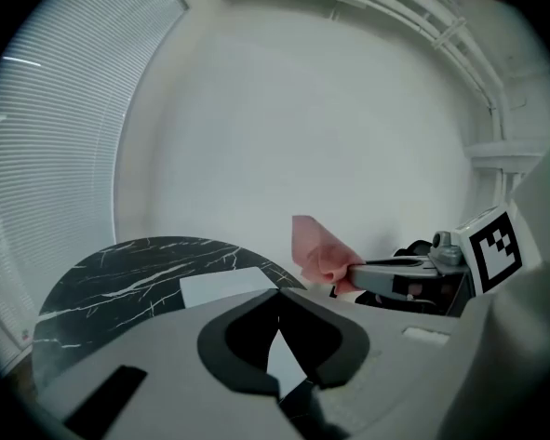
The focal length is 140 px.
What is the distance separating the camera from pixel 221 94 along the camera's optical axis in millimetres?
754

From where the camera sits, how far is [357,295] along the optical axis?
936 mm

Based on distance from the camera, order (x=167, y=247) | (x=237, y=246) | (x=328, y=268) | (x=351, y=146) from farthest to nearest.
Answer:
(x=351, y=146), (x=237, y=246), (x=167, y=247), (x=328, y=268)

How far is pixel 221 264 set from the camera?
0.507 m

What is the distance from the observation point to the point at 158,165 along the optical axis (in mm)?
898

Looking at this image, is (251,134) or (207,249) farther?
(251,134)

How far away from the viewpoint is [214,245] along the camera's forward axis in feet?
2.062

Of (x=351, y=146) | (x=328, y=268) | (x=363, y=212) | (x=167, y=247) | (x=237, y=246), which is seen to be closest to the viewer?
(x=328, y=268)

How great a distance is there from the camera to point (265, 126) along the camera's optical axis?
78.9 cm

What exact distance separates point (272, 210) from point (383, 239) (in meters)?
0.844

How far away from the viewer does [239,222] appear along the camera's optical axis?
3.059 feet

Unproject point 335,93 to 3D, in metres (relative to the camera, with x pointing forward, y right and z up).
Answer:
(0.689, 0.394, 0.837)

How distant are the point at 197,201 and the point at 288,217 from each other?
64.8cm

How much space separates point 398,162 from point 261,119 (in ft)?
3.223

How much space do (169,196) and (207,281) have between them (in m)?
0.955

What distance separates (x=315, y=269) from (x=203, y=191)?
962 millimetres

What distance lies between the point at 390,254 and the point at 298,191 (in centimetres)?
87.7

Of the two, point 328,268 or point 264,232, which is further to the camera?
point 264,232

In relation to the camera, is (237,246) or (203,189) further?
(203,189)

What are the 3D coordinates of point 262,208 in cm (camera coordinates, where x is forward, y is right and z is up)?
(89.8, -7.8, 7.2)

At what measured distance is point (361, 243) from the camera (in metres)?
0.889

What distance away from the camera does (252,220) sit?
3.020 ft

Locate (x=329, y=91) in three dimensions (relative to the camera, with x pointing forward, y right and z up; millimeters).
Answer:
(690, 356, 848)
